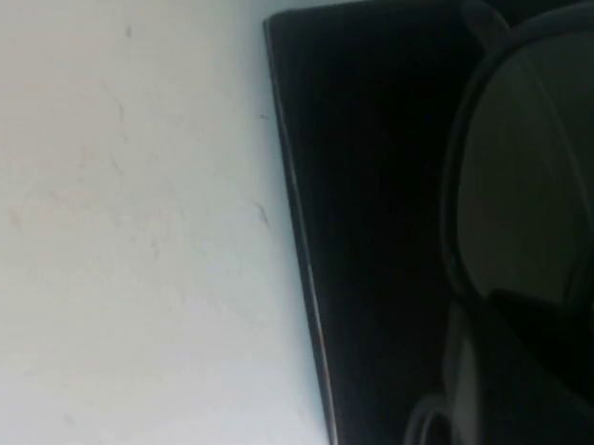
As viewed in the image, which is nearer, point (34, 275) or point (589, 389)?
point (589, 389)

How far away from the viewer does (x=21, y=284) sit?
0.682 feet

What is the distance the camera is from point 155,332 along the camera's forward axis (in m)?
0.215

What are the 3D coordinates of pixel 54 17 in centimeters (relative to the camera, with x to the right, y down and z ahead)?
(-7.9, -6.7, 19.0)

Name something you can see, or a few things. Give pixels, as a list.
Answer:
- glasses [527, 175]
- black case [374, 232]

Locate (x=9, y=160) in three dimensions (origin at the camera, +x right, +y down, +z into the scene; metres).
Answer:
(-0.099, -0.021, 0.197)

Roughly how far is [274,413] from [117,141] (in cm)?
11.9

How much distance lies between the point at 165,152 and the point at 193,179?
0.013 metres

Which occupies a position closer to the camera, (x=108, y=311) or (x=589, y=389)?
(x=589, y=389)

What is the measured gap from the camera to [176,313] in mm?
214

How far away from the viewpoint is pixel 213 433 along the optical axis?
0.226 meters

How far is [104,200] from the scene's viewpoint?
8.02 inches

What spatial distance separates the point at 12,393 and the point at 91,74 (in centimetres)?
12.3

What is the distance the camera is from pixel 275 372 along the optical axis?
0.221 meters

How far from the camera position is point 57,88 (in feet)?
0.637

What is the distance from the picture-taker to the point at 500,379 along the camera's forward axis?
3.05 inches

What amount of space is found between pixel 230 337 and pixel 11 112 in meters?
0.110
